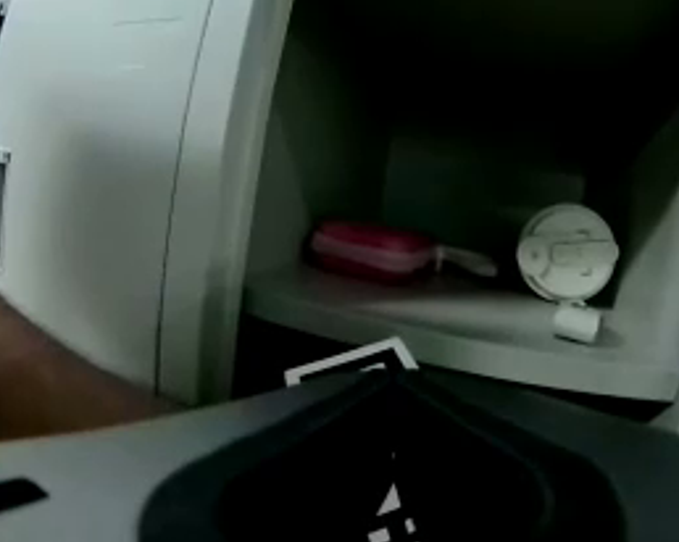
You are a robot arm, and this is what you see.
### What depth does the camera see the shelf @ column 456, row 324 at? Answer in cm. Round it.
25 cm

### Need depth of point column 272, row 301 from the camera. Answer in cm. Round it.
26 cm

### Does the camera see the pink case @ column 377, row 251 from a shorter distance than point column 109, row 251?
nope

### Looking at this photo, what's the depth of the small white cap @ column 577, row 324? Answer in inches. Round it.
9 in

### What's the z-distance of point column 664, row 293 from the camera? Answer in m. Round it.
0.22 m

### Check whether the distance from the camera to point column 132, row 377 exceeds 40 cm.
nope

